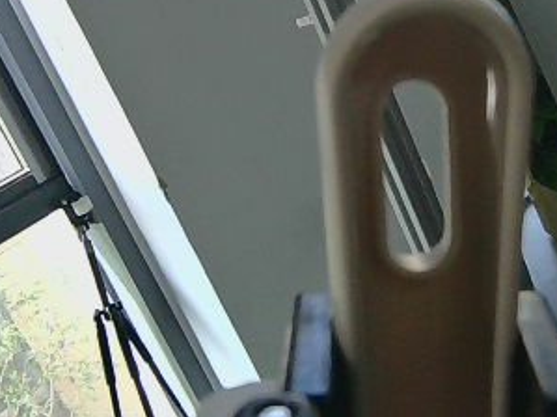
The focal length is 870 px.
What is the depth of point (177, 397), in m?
2.14
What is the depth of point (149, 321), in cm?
205.9
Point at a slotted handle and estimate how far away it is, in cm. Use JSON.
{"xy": [423, 319], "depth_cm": 13.4}
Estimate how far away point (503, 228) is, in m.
0.13
